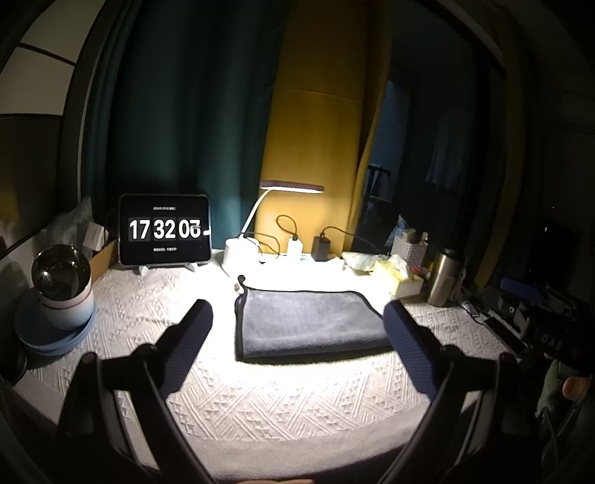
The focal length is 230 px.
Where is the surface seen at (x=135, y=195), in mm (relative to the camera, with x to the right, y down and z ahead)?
(-412, -117, 472)

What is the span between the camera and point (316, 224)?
2.247 feet

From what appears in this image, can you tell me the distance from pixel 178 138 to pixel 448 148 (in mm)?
1393

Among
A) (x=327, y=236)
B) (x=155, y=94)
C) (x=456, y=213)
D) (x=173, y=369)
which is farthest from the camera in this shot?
(x=456, y=213)

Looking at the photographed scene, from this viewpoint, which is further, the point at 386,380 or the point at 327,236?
the point at 327,236

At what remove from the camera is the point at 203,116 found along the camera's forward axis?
1.685ft

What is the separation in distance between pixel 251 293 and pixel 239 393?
0.843ft

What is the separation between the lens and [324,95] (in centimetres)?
51.3

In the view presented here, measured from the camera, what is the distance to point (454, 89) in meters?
0.94

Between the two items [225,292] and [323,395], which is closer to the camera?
[323,395]

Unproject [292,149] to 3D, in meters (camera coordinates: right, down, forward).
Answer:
(-0.009, -0.245, 0.579)

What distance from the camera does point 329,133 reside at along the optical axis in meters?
0.56

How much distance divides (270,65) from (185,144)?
12.71 inches

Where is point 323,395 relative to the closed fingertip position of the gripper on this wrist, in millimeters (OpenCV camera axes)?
(41, 196, 154)

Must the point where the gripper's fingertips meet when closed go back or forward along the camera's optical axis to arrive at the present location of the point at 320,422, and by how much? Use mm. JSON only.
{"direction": "forward", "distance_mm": 106}

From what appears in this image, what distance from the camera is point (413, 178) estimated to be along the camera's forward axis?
1207 mm

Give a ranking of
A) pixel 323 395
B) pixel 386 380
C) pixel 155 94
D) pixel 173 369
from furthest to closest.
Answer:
pixel 155 94 → pixel 386 380 → pixel 323 395 → pixel 173 369

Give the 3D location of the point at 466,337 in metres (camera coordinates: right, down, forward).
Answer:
(0.427, 0.243, 0.414)

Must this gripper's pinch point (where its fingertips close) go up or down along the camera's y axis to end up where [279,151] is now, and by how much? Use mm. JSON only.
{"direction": "up", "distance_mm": 274}

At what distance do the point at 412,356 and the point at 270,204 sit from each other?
0.60 metres

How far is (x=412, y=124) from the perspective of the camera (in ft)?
3.83

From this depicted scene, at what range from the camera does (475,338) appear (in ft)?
1.34

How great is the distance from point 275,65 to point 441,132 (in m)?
1.14

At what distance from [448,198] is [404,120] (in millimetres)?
536

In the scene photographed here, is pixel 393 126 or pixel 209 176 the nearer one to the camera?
pixel 209 176

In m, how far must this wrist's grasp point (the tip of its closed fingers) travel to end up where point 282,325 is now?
0.31

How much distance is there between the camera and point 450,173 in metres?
1.10
